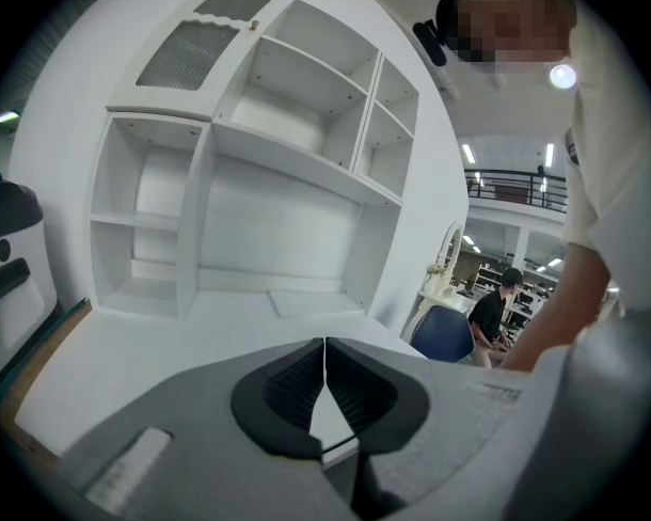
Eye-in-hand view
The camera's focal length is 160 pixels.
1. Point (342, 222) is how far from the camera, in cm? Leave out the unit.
78.3
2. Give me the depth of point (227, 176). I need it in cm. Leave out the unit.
48.9
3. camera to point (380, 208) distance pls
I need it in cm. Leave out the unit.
71.2
